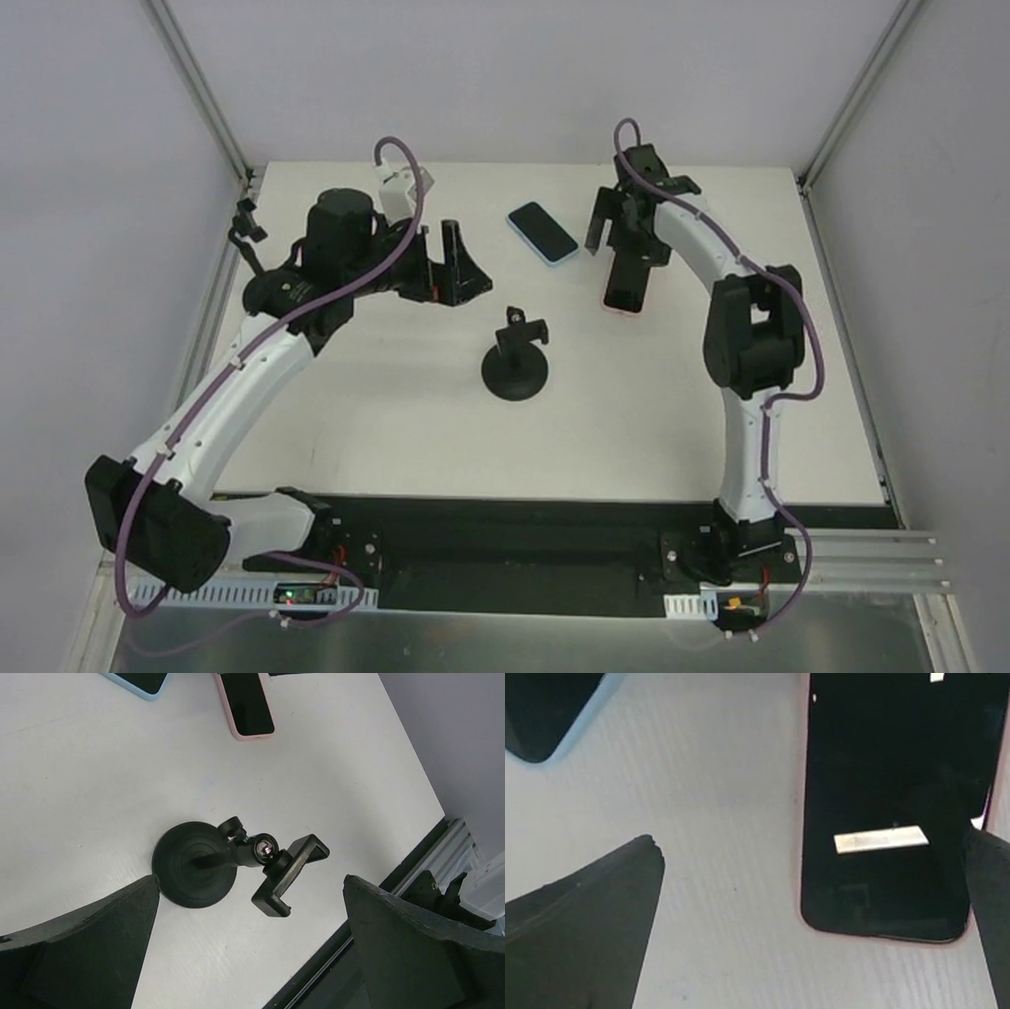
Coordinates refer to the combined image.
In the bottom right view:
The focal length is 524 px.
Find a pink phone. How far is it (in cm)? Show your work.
Position in the image: (907, 752)
Opposite edges: (807, 740), (999, 761)
Span in pixels = sqrt((999 - 807)**2 + (761 - 740)**2) = 193 px
True span ~ 7.1 cm
Distance = focal length * true span / span in pixels = 524 * 7.1 / 193 = 19.3 cm
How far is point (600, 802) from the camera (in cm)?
22.3
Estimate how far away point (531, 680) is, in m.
0.194
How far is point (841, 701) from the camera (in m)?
0.189
